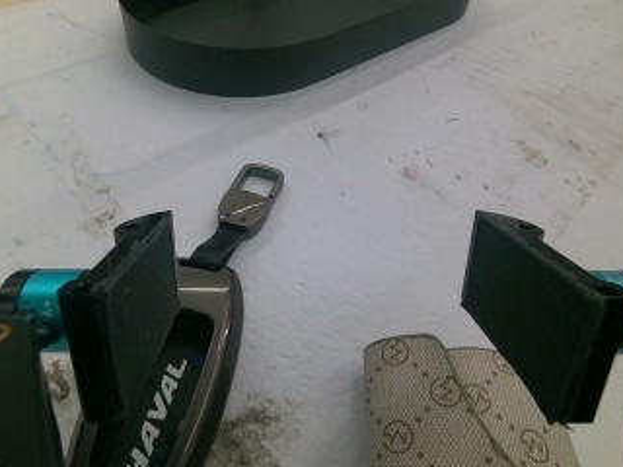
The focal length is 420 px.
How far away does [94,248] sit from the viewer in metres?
0.161

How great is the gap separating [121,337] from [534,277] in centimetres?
7.6

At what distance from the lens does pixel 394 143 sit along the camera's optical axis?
232 millimetres

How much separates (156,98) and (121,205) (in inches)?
3.34

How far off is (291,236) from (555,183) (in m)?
0.145

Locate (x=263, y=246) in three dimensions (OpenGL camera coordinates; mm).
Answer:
(-20, -5, -174)

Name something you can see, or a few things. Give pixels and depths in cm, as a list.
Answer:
- metal clasp (252, 193): 18.6 cm
- dark grey car key fob (197, 359): 12.4 cm
- beige patterned pouch (456, 409): 11.4 cm

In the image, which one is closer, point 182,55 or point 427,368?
point 427,368

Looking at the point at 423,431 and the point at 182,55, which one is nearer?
the point at 423,431

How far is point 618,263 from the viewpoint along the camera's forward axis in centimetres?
19.5

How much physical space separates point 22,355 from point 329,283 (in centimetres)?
12.2

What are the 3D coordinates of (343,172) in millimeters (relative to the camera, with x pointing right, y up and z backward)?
(16, 30, -211)

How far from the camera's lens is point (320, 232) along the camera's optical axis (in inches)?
7.21

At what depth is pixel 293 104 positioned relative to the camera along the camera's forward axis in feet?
0.804

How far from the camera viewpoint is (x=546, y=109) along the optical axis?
27.5 centimetres

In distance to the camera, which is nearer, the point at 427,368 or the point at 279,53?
the point at 427,368

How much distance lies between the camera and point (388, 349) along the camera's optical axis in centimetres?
12.9

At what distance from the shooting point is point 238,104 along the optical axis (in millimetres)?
239
